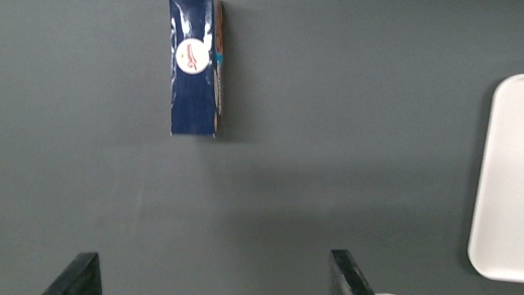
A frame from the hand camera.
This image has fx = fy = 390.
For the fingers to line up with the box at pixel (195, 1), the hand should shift 1.1 inches to the left.
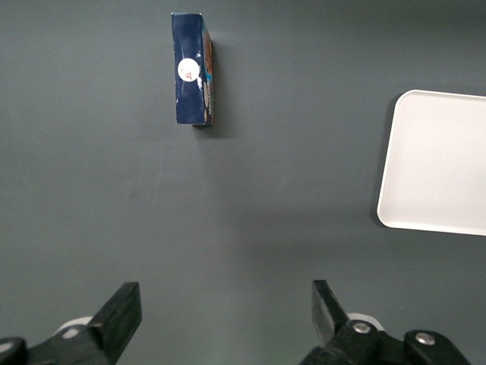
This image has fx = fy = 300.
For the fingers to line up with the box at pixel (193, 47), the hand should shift 2.4 inches to the left.
